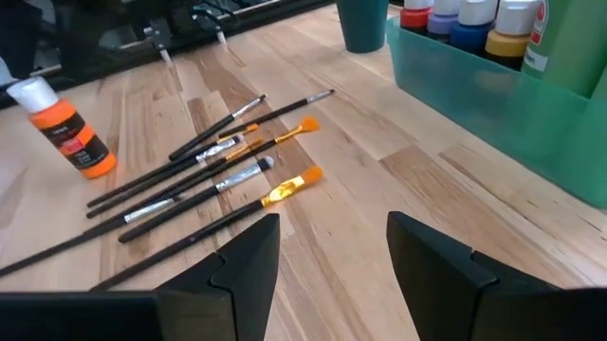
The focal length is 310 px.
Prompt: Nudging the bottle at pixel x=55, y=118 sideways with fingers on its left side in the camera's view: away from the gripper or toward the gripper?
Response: Toward the gripper.

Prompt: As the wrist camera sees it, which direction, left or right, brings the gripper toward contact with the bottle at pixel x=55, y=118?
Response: Left.

